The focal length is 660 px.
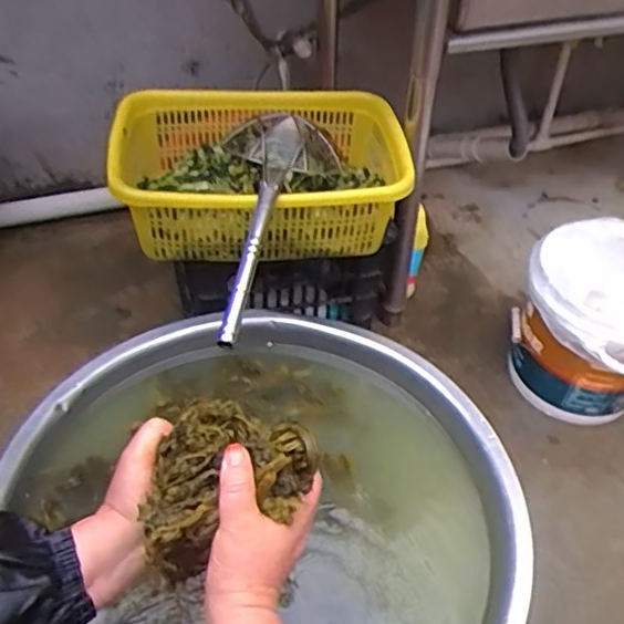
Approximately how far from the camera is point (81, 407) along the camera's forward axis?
944 mm

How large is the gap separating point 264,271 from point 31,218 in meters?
0.74

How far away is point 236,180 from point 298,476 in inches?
24.57

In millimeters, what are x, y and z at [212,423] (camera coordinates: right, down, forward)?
(-74, 84, 497)

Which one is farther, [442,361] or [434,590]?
[442,361]

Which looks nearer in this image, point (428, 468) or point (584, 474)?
point (428, 468)

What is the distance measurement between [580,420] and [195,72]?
1.05 meters

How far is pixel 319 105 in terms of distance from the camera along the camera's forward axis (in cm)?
106.0

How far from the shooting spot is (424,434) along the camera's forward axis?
969 mm

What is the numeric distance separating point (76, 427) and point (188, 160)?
432mm

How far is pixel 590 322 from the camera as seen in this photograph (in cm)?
98.8

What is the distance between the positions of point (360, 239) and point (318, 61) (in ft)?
1.73

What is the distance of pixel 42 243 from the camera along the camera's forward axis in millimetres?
1432

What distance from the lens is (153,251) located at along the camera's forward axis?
0.98m

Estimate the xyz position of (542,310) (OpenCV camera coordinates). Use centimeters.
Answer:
(35.9, -0.3, 103.0)

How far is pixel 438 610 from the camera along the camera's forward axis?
2.641 ft

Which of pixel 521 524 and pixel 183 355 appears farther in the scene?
pixel 183 355

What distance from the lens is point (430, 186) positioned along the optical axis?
1.60 meters

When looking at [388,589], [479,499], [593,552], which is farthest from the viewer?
[593,552]

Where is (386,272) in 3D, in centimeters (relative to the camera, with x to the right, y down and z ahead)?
(13.3, -7.0, 118.0)

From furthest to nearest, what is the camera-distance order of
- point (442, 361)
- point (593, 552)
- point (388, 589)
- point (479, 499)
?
point (442, 361)
point (593, 552)
point (479, 499)
point (388, 589)

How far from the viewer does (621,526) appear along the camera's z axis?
1.01 metres

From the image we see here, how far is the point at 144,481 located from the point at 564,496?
77.2cm
